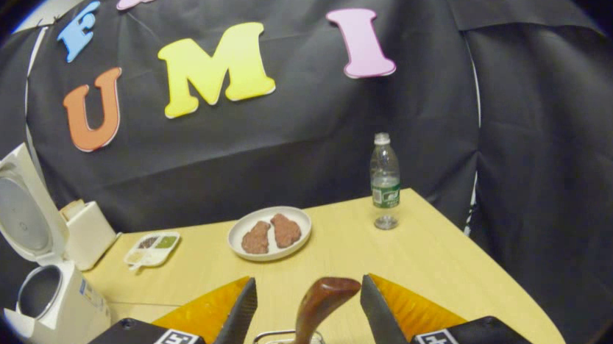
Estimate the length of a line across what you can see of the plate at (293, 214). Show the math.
True span ≈ 19.8 cm
Edges: (228, 244), (311, 223)
Span in the image = √((311 - 228)² + (244 - 223)²) = 86 px
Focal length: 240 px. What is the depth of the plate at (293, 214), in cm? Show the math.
Depth = focal length × true span / span in the image = 240 × 19.8 / 86 = 55.3 cm
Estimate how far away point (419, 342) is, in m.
0.063
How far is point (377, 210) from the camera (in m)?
0.477
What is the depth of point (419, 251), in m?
0.395
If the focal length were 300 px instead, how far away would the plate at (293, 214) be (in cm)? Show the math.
Depth = focal length × true span / span in the image = 300 × 19.8 / 86 = 69.1 cm
